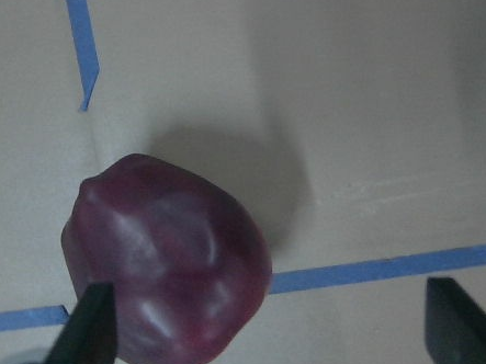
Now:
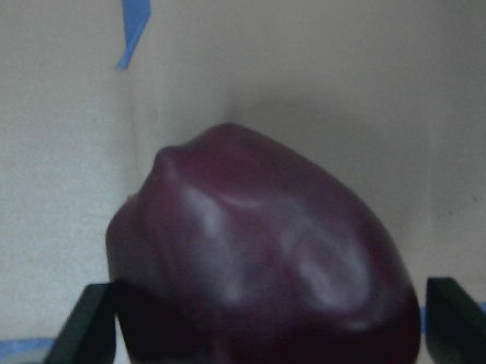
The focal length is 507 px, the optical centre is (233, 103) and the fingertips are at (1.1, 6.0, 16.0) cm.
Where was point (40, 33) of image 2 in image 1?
[23, 90]
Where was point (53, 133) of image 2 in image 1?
[40, 160]
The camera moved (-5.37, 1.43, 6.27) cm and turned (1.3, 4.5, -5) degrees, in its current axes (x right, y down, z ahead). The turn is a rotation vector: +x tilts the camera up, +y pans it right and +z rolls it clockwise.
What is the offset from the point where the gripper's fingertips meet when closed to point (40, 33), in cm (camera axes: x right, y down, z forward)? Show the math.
Same point in image 1: (23, 90)
Lens distortion: small
Corrected for the turn = (23, 90) rotated by (-1.3, -4.5, 5) degrees = (-24, 81)
Shift in x = -24 - 40 = -64 px
Pixels from centre = -24 - 233 = -257 px
Depth = (focal length * move right - pixels from centre * move ahead) / shift = (507 * (-5.37) - (-257) * 6.27) / (-64) = (-2722.59 - (-1611.39)) / (-64) = -1111.2 / (-64) = 17.4 cm
Right of the camera = (x - centre x) * depth / focal length = (40 - 233) * 17.4 / 507 = -6.6 cm
Down from the camera = (y - centre y) * depth / focal length = (33 - 103) * 17.4 / 507 = -2.4 cm
From the fingertips = (right, down, depth) - fingertips = (-6.6, -2.4, 17.4) - (1.1, 6.0, 16.0) = (-7.7, -8.4, 1.4) cm
If I closed now, would that point be between the fingertips? no
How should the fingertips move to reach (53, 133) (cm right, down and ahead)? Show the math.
Same point in image 1: (40, 160)
Lens distortion: small
Corrected for the turn = (40, 160) rotated by (-1.3, -4.5, 5) degrees = (-13, 154)
Shift in x = -13 - 53 = -66 px
Pixels from centre = -13 - 233 = -246 px
Depth = (focal length * move right - pixels from centre * move ahead) / shift = (507 * (-5.37) - (-246) * 6.27) / (-66) = (-2722.59 - (-1542.42)) / (-66) = -1180.17 / (-66) = 17.9 cm
Right of the camera = (x - centre x) * depth / focal length = (53 - 233) * 17.9 / 507 = -6.4 cm
Down from the camera = (y - centre y) * depth / focal length = (133 - 103) * 17.9 / 507 = 1.1 cm
From the fingertips = (right, down, depth) - fingertips = (-6.4, 1.1, 17.9) - (1.1, 6.0, 16.0) = (-7.5, -4.9, 1.9) cm
If I closed now, would that point be between the fingertips? no
